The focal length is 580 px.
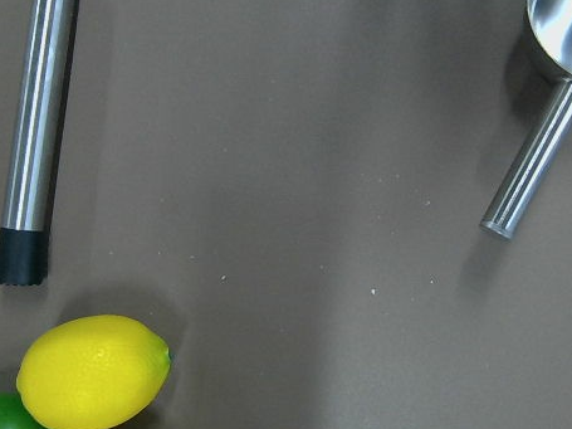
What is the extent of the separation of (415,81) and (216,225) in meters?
0.158

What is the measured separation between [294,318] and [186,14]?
0.211 m

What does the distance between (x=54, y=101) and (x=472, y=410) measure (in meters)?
0.331

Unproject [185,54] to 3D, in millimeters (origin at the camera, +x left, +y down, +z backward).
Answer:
(66, -105, -387)

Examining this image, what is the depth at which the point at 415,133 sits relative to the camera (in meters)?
0.363

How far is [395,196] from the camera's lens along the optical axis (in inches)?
14.36

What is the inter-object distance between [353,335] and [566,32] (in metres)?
0.221

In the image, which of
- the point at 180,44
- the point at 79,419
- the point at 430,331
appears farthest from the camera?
the point at 180,44

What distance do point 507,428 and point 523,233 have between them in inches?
4.77

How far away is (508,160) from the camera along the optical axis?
0.354m

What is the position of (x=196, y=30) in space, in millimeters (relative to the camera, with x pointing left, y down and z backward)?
(58, -121, -386)

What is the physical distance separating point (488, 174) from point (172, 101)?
0.209m

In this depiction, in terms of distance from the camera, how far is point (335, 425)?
1.211 ft

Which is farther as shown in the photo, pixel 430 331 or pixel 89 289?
pixel 89 289

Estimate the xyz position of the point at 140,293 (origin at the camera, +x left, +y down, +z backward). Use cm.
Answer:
(9.6, 5.2, -38.9)

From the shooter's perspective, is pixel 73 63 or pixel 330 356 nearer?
pixel 330 356

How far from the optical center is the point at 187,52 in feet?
1.268

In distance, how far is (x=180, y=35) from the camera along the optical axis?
388 mm

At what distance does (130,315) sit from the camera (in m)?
0.390

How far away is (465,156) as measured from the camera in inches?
14.11

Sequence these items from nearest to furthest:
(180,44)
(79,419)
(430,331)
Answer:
(79,419), (430,331), (180,44)

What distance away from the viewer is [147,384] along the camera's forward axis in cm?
34.6
